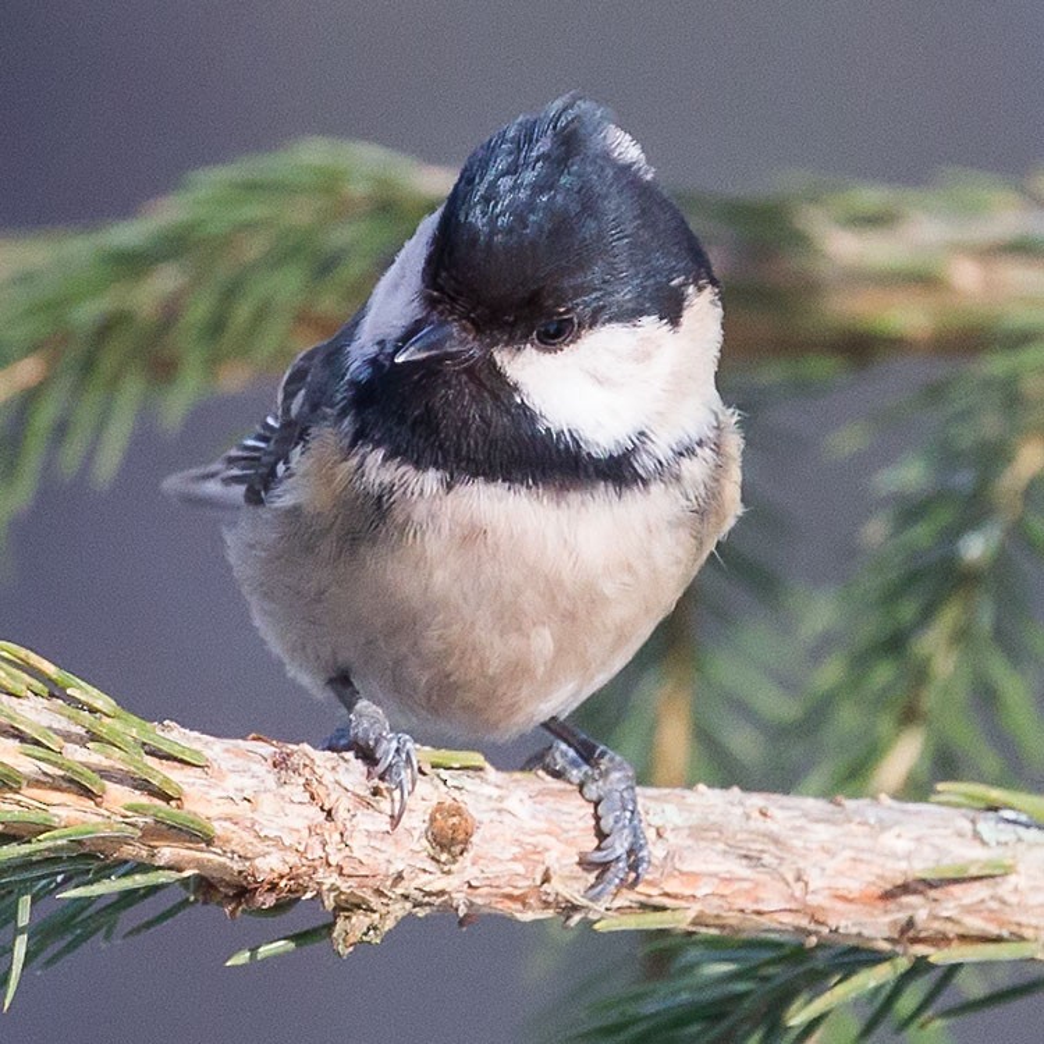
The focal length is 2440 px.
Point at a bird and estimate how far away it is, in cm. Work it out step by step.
Location: (499, 465)
Endpoints: (393, 827), (599, 109)
Size in the image = sqrt((599 - 393)^2 + (827 - 109)^2) = 747 px
Physical size: about 6.9 cm
Distance = focal length * physical size / size in the image = 2440 * 6.9 / 747 = 22.5 cm
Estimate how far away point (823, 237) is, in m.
0.252
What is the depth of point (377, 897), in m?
0.184
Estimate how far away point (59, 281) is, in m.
0.242
